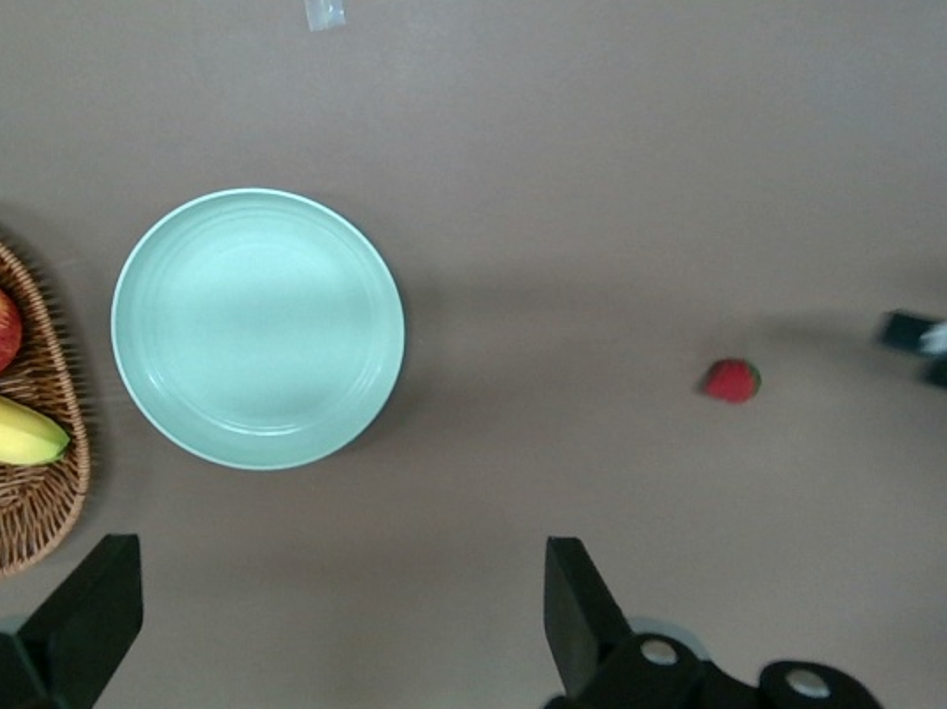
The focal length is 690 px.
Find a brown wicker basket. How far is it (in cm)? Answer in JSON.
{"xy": [16, 514], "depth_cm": 50.0}
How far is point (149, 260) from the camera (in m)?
0.461
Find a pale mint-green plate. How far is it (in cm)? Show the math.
Position in the image: (260, 330)
Edges: (111, 328), (402, 328)
Apparent size = 402 - 111 = 291 px
Physical size ≈ 19.7 cm
Depth = focal length * physical size / apparent size = 690 * 19.7 / 291 = 46.7 cm
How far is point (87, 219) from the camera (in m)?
0.470
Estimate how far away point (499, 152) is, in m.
0.468
